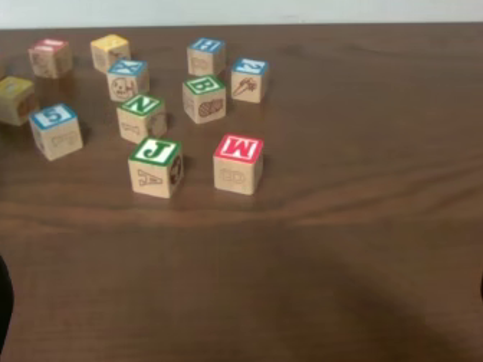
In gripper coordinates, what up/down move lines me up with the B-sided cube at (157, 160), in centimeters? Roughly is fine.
down by 9cm
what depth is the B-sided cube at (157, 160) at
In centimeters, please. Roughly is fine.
33cm
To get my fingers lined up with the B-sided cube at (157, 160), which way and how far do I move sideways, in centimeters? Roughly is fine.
left by 6cm
